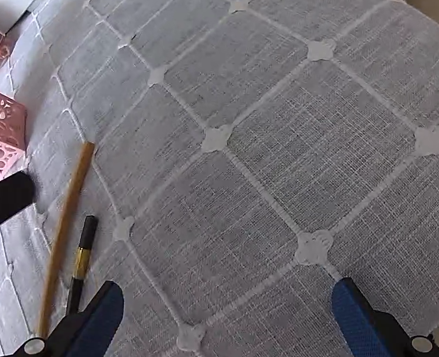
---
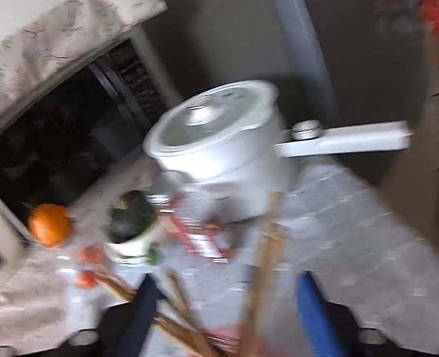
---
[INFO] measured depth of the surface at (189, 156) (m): 0.438
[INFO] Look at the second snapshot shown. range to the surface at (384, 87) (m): 0.730
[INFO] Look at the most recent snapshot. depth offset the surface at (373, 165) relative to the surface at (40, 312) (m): 0.155
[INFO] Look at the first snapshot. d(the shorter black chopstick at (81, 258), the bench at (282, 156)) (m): 0.135
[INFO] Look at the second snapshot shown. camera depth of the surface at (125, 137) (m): 0.659
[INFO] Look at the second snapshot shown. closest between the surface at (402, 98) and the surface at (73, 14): surface at (73, 14)
